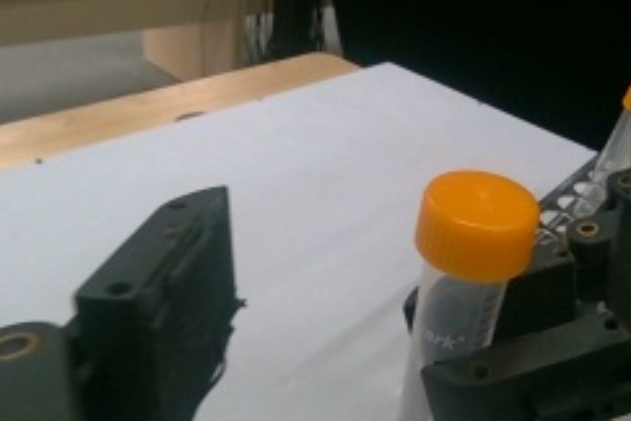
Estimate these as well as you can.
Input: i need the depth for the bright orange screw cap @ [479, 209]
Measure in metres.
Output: 0.094
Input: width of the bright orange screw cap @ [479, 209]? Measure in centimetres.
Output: 1.9
